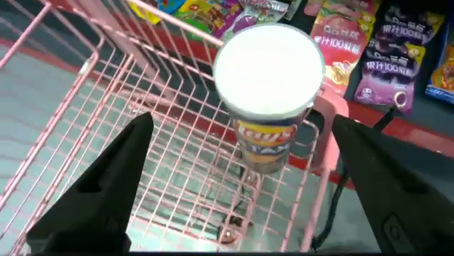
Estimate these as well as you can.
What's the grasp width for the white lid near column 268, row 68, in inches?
Approximately 3 inches.
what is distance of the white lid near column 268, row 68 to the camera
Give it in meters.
Roughly 0.15 meters from the viewpoint.
